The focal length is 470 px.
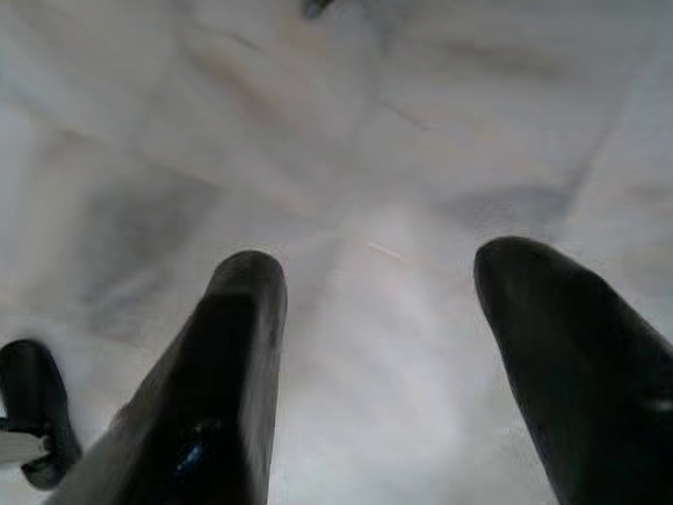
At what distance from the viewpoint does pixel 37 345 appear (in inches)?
23.85

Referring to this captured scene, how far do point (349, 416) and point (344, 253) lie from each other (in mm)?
220

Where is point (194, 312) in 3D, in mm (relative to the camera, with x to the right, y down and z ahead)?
(-23, 10, 76)

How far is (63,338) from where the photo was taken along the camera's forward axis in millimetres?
612

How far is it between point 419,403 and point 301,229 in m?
0.287

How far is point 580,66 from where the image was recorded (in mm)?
827

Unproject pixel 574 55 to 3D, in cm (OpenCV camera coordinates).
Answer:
(42.0, -34.8, 83.4)

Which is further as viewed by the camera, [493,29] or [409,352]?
[493,29]

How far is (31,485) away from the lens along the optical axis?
59.4cm

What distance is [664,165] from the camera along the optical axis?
774mm

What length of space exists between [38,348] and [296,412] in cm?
34.9

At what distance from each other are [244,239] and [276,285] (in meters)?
0.560

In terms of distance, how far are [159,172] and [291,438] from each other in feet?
1.325

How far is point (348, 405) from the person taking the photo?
63.3 cm

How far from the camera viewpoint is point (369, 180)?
0.656 m

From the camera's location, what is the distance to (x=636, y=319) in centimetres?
6.9

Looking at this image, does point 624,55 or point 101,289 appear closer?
point 101,289

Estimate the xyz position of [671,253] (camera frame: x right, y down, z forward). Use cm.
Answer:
(52.3, 0.2, 73.9)

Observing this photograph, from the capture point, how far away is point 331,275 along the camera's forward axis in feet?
2.112

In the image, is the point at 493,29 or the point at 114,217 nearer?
the point at 114,217

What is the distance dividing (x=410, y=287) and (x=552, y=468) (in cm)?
57.8
